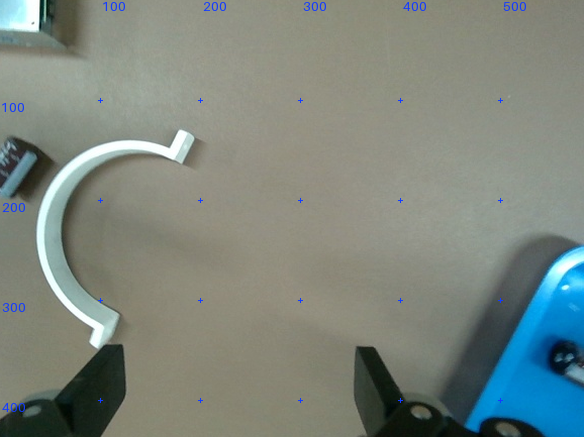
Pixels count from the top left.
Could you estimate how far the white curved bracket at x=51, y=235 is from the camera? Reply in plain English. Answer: From the viewpoint of this photo, the white curved bracket at x=51, y=235 is 0.337 metres away.
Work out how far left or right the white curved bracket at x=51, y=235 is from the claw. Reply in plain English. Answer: Compared with the fingertips, the white curved bracket at x=51, y=235 sits off to the side by 0.174 metres left.
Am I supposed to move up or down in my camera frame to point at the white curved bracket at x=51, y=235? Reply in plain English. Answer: To be aimed dead at the white curved bracket at x=51, y=235, I should move in my camera view up.
